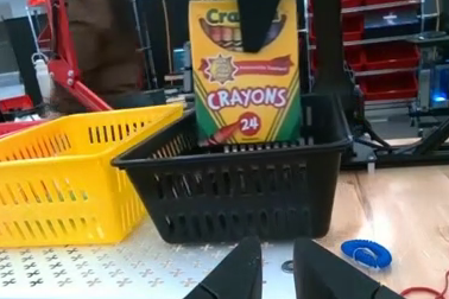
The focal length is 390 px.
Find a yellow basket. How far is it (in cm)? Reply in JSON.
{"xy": [38, 191], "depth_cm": 20.7}
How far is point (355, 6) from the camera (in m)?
3.760
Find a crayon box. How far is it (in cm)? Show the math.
Location: (246, 81)
Edges: (193, 73), (298, 68)
Apparent span = sqrt((298 - 193)**2 + (73 - 68)**2) = 105 px
True span ~ 7.0 cm
Depth = focal length * true span / apparent span = 390 * 7.0 / 105 = 26.0 cm
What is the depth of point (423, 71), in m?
3.522
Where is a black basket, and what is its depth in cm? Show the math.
Location: (228, 192)
Edges: (138, 193), (340, 162)
Apparent span = sqrt((340 - 138)**2 + (193 - 162)**2) = 204 px
True span ~ 10.0 cm
Depth = focal length * true span / apparent span = 390 * 10.0 / 204 = 19.1 cm
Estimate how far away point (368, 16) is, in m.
3.592
